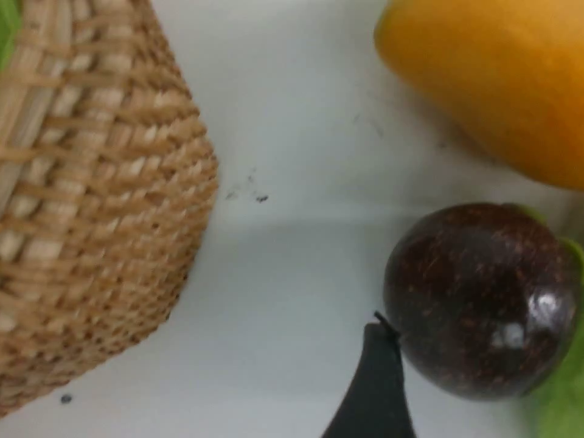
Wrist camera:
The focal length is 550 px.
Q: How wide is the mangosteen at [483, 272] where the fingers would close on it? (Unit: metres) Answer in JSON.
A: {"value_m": 0.059}
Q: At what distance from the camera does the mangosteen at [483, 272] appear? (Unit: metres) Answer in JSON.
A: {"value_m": 0.163}
